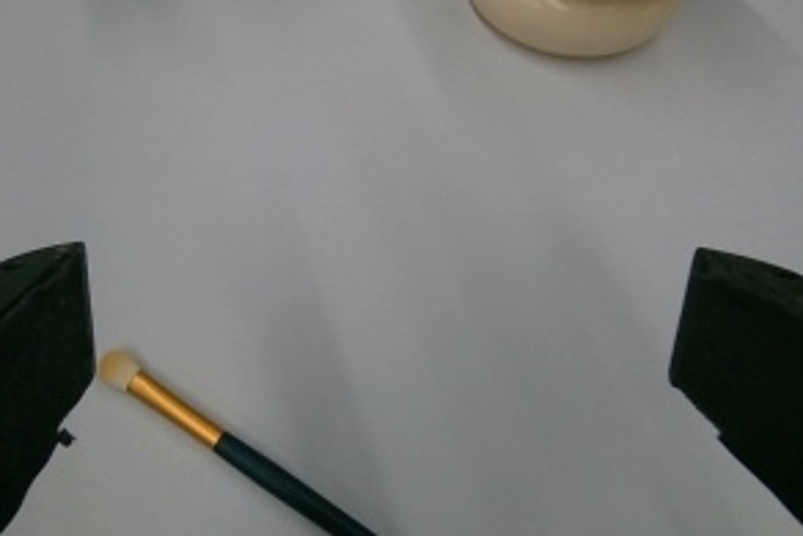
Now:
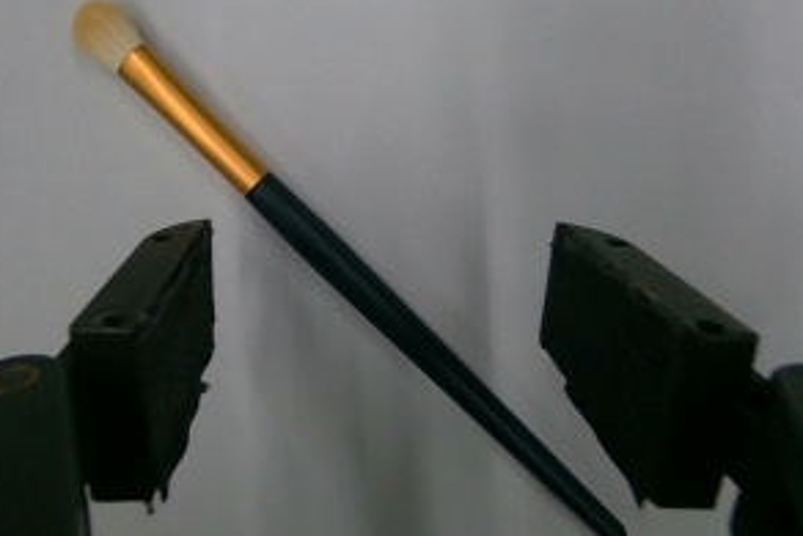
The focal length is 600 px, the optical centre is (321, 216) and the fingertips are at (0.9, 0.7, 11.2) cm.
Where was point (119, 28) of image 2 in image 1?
[125, 363]
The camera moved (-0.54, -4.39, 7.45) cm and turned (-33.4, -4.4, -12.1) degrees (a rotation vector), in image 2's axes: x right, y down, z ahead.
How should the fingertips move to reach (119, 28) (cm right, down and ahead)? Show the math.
Match in image 1: (125, 363)
Lens distortion: small
Corrected for the turn = (125, 363) rotated by (33.4, 4.4, 12.1) degrees = (179, -37)
Shift in y = -37 - 28 = -65 px
Pixels from centre = -37 - 216 = -253 px
Depth = (focal length * move down - pixels from centre * move ahead) / shift = (600 * (-4.39) - (-253) * 7.45) / (-65) = (-2634 - (-1884.85)) / (-65) = -749.15 / (-65) = 11.5 cm
Right of the camera = (x - centre x) * depth / focal length = (119 - 321) * 11.5 / 600 = -3.9 cm
Down from the camera = (y - centre y) * depth / focal length = (28 - 216) * 11.5 / 600 = -3.6 cm
Offset = (right, down, depth) - fingertips = (-3.9, -3.6, 11.5) - (0.9, 0.7, 11.2) = (-4.8, -4.3, 0.3) cm
If I closed now, would that point be between the fingertips? no
